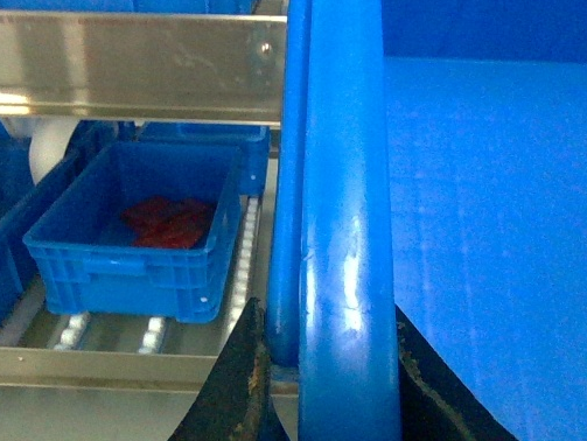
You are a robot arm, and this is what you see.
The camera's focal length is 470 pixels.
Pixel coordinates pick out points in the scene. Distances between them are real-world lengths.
Query: How far would I have to move to get from point column 446, row 251 to point column 561, row 37 in a straight line? Reply in plain English.
Result: Straight-line distance, point column 446, row 251 to point column 561, row 37: 0.162 m.
Query: the depth at the small blue bin at column 134, row 233? Use a full sentence.
Result: The camera depth at the small blue bin at column 134, row 233 is 1.033 m.
Query: Point column 561, row 37 — depth? Use a full sentence.
Result: The camera depth at point column 561, row 37 is 0.290 m.
